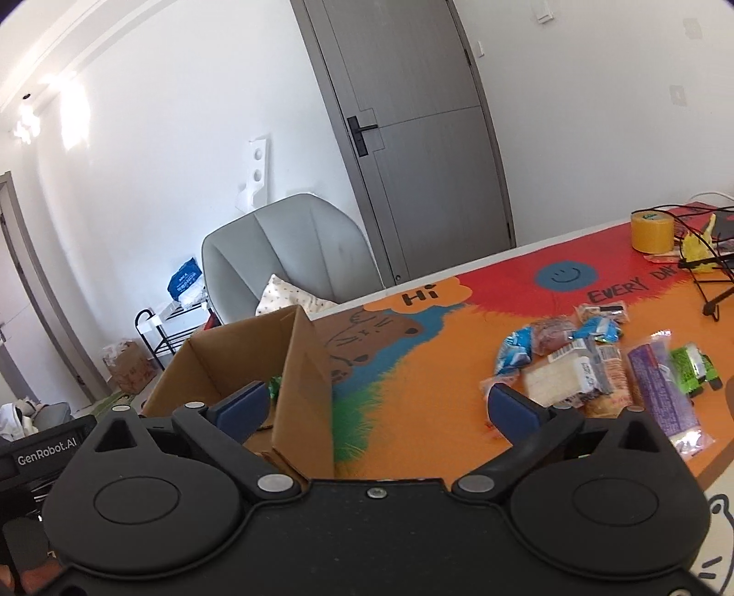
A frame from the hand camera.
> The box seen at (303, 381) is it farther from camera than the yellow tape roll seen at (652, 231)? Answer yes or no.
No.
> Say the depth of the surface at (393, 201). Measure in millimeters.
Maybe 1829 millimeters.
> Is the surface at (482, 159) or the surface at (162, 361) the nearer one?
Pretty sure it's the surface at (482, 159).
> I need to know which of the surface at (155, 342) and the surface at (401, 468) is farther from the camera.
Farther: the surface at (155, 342)
